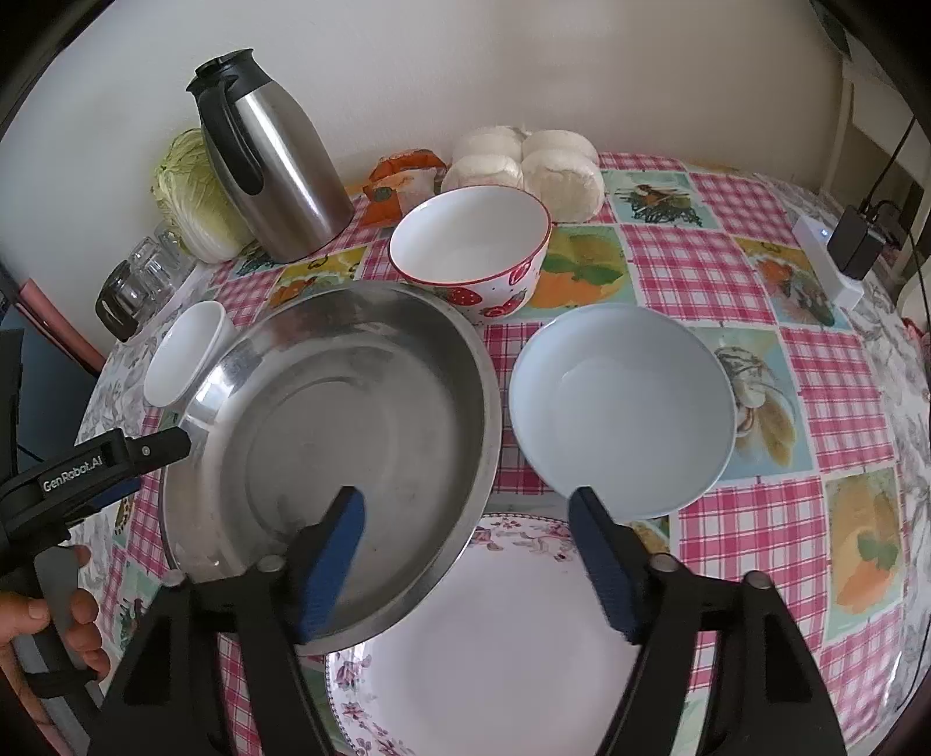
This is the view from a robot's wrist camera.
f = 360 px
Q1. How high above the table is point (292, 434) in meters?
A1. About 0.028 m.

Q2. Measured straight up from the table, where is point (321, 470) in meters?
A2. About 0.029 m.

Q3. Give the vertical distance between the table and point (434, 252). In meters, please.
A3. About 0.040 m.

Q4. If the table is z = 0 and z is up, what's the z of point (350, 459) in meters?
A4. About 0.029 m.

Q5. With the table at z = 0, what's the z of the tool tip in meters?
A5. About 0.070 m.

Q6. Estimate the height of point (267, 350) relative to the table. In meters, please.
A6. About 0.038 m.

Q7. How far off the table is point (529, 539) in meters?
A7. About 0.017 m.

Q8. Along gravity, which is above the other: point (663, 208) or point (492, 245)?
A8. Point (492, 245).

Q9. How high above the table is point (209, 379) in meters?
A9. About 0.055 m.

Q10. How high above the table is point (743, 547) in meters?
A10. About 0.000 m.

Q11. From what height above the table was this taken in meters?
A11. About 0.199 m.

